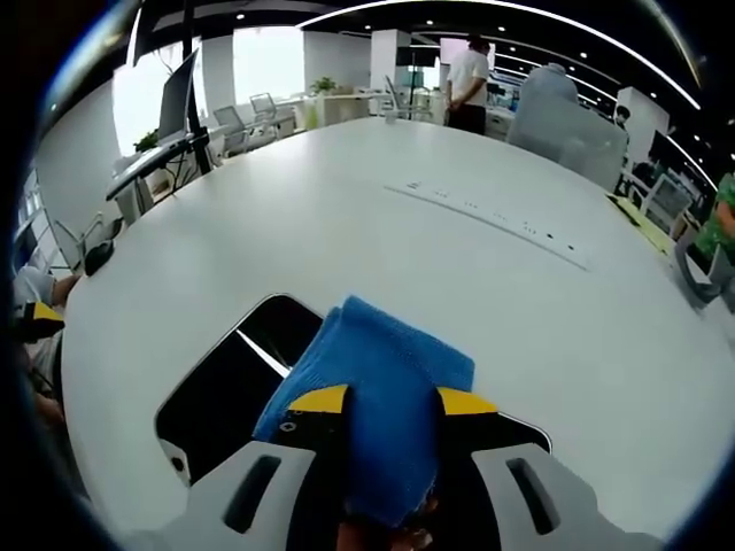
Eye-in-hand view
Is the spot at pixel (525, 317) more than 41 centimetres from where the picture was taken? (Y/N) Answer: N
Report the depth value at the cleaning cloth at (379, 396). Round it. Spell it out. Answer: Eleven centimetres
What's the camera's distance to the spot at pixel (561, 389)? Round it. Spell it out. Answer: Thirteen centimetres
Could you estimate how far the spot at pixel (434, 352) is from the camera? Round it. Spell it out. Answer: Twelve centimetres
